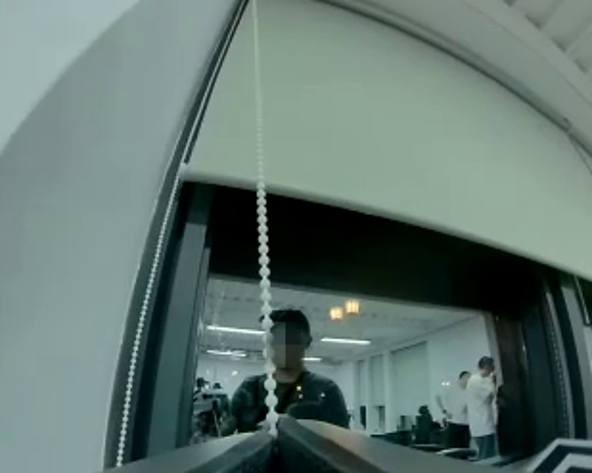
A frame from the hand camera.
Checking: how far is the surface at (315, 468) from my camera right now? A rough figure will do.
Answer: 7 centimeters
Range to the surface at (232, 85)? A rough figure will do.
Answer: 48 centimeters
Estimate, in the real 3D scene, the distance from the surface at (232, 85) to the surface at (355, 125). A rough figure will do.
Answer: 22 centimeters
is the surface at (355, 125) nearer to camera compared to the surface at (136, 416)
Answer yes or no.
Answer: no
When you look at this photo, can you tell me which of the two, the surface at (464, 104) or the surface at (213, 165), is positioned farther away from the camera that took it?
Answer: the surface at (464, 104)
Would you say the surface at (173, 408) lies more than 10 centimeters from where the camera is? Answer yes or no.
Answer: yes
